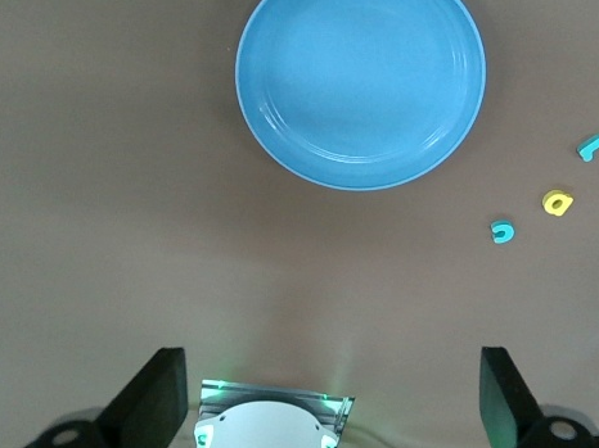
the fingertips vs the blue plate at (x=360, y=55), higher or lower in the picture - Lower
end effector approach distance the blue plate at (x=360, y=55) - 254mm
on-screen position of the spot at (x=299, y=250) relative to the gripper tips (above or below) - Above
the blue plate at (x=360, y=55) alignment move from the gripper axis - Right: 5mm, then up: 134mm
